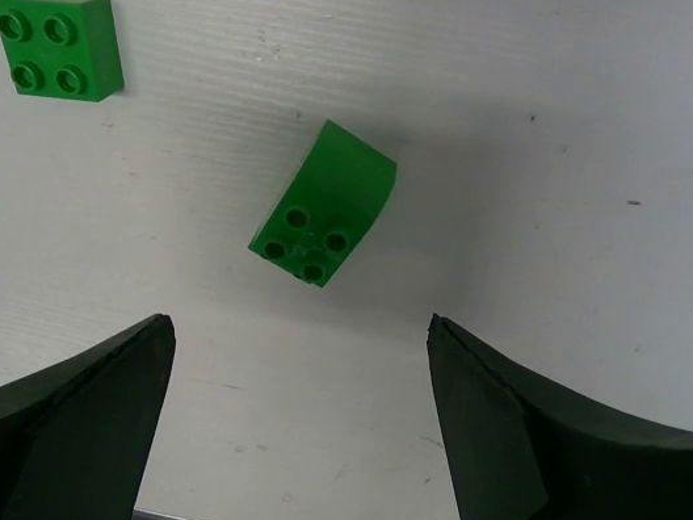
Can you tell me which is farther away, the spot at pixel (x=592, y=255) or the square green brick @ (x=50, y=46)?
I think the spot at pixel (x=592, y=255).
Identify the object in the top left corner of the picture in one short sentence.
It is a green toy building brick with four studs.
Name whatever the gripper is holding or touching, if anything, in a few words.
Nothing at all
Depth to the spot at pixel (x=138, y=67), please.
Somewhere near 186 millimetres.
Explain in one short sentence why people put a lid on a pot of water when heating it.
A lid traps heat so the water boils faster.
Length of the straight line joining the square green brick @ (x=50, y=46) and the curved green brick @ (x=324, y=204)?
That's roughly 105 millimetres.
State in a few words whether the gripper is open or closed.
It is open
